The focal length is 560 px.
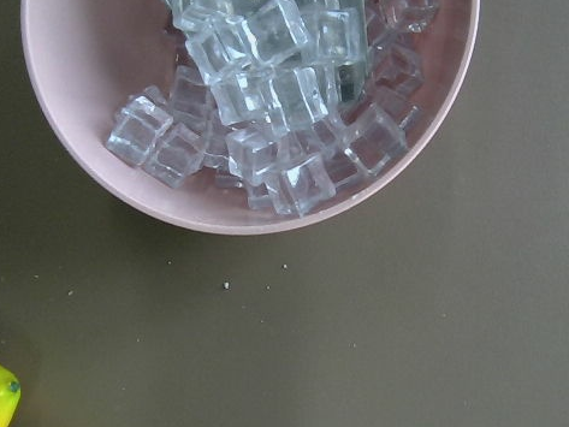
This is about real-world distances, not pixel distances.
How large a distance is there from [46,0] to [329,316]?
22.0 centimetres

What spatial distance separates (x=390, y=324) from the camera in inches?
12.73

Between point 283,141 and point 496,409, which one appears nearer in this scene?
point 283,141

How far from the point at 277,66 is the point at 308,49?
16 mm

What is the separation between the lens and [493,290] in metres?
0.315

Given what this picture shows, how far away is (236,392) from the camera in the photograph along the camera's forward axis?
337 mm

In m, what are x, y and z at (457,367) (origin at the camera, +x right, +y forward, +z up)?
(0.101, 0.317, -0.090)

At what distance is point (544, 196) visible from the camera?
312mm

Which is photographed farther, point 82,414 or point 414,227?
point 82,414

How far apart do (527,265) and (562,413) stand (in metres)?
0.087

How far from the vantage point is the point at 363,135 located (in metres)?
0.256

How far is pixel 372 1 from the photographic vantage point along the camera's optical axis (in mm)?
288

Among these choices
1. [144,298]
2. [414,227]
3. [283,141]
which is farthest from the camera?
[144,298]

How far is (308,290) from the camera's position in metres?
0.332

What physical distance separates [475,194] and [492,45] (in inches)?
3.44

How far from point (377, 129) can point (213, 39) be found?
3.31 inches

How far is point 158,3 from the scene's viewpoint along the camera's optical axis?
322mm

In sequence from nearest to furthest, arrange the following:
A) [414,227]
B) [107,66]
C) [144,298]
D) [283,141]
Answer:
1. [283,141]
2. [107,66]
3. [414,227]
4. [144,298]

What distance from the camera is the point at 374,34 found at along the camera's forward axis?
0.925 ft

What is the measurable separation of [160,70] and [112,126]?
57mm

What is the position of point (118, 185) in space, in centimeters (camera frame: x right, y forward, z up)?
(-7.3, 25.2, 1.2)

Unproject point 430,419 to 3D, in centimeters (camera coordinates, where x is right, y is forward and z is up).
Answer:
(8.5, 31.8, -12.0)
